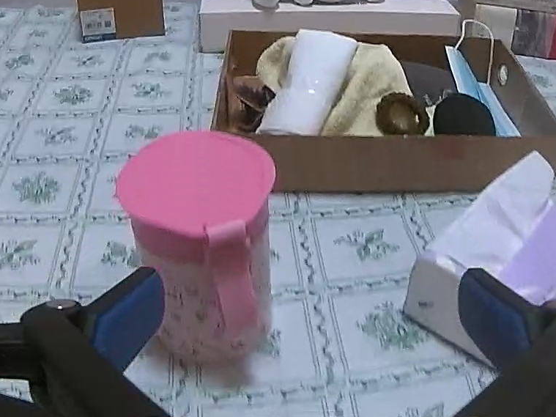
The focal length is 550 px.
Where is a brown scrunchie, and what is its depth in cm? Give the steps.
Position in the image: (403, 116)
Edges: (375, 114), (428, 114)
Span in pixels = 428 - 375 = 53 px
True span ≈ 5.3 cm
Distance from the camera = focal length × true span / span in pixels = 550 × 5.3 / 53 = 55.0 cm
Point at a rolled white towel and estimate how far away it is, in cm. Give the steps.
Position in the image: (308, 78)
Edges: (286, 77), (336, 97)
Span in pixels = √((336 - 286)² + (97 - 77)²) = 54 px
True span ≈ 4.9 cm
Distance from the camera = focal length × true span / span in pixels = 550 × 4.9 / 54 = 49.9 cm
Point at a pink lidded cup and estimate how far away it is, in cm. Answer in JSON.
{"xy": [201, 243], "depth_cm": 27.5}
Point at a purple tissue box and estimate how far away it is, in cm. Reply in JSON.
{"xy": [510, 257], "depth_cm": 34.3}
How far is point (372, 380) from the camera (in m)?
0.344
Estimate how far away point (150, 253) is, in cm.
29.7
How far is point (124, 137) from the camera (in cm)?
54.7
